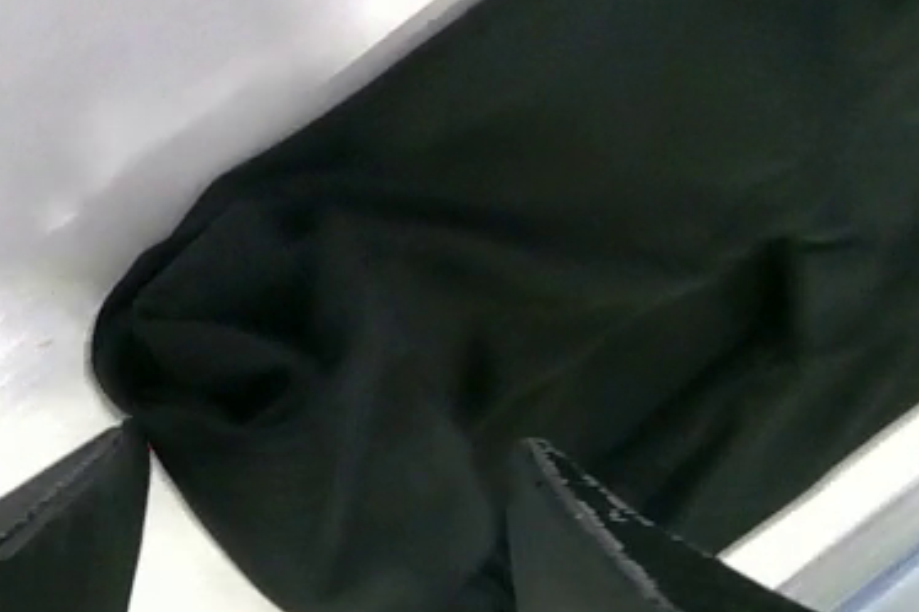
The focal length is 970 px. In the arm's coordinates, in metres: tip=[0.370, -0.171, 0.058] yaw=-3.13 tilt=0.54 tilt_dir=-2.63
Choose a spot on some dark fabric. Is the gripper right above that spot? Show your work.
Dark fabric: pixel (681, 212)
Going straight down, the gripper lands at: (254, 350)
Offset right in the picture ~ 0.105 m
Offset up in the picture ~ -0.001 m
Picture right, in the arm's axes = (cos(yaw), sin(yaw)) = (cos(-3.13), sin(-3.13)) = (-1.000, -0.012)
Picture up, in the arm's axes = (-sin(yaw), cos(yaw)) = (0.012, -1.000)
Move = offset right * picture right + offset up * picture up = 0.105 * (-1.000, -0.012) + (-0.001) * (0.012, -1.000) = (-0.105, 0.000) m
Target = tip + move = (0.370, -0.171) + (-0.105, 0.000) = (0.265, -0.171) m
Distance to move = sqrt((-0.105)**2 + 0.000**2) = 0.105 m
Lined up (within 0.02 m)? 0.105 >= 0.02, so no
